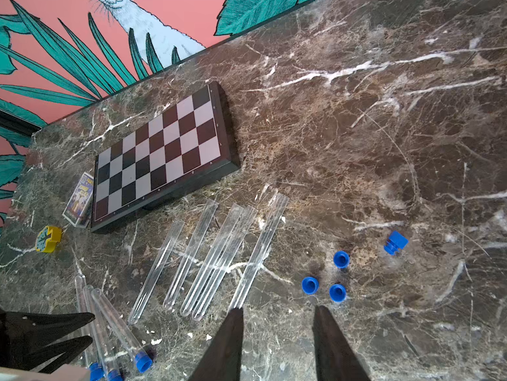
Input: To get my fingers lined up with the test tube at (165, 250), which way and how far do I move sideways (cm)?
Output: Left: 16.8 centimeters.
Input: How far the fingers are from the blue stopper at (309, 282) (cm)?
Output: 14.8 centimeters.
Input: How far am I from the chessboard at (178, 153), measured at the fingertips (cm)?
Output: 30.1 centimeters.
Input: The test tube at (165, 250) — how far ahead of the fingertips along the approach axis (cm)?
Output: 19.8 centimeters.
